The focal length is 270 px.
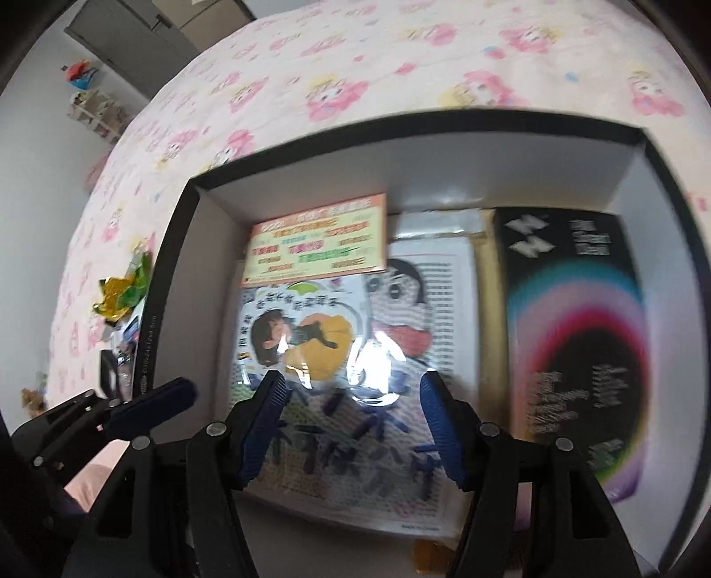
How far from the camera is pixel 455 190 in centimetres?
14.7

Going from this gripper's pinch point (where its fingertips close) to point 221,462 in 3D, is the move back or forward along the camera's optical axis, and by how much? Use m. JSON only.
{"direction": "back", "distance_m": 0.065}

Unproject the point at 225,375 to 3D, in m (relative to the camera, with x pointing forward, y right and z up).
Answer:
(0.173, -0.088, -0.049)

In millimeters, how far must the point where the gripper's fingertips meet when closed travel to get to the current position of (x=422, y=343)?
38

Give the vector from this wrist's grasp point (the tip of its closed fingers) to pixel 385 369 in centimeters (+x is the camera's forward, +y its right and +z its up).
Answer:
(0.6, 1.6, 0.4)

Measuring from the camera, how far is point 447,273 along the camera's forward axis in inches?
5.44

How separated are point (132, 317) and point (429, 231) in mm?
368

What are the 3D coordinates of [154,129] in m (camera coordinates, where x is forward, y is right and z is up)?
(0.474, -0.525, 0.466)

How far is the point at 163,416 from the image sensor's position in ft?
0.35

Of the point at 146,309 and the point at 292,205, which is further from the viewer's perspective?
the point at 292,205

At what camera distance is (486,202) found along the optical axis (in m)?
0.15

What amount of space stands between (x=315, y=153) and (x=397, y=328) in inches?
4.03

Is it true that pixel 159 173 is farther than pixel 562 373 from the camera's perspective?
Yes

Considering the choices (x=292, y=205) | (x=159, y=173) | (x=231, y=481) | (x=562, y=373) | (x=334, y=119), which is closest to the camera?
(x=231, y=481)

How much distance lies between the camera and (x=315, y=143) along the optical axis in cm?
12.4

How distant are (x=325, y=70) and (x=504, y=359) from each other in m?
0.41

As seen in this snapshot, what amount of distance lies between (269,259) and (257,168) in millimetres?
64

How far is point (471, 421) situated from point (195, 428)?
0.17 metres

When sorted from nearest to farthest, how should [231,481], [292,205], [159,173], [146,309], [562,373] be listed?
[231,481] → [562,373] → [146,309] → [292,205] → [159,173]

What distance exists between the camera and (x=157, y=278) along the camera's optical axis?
133mm

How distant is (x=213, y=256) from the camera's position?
17.7 cm

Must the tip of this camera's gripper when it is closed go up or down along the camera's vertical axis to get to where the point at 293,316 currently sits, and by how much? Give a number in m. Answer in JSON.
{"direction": "up", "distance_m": 0.029}

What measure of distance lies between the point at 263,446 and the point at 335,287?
9.7 centimetres

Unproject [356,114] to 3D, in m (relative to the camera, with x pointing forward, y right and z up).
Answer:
(0.238, 0.005, 0.200)

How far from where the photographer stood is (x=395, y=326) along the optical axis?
13.9 cm

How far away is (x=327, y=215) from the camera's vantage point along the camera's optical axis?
173mm
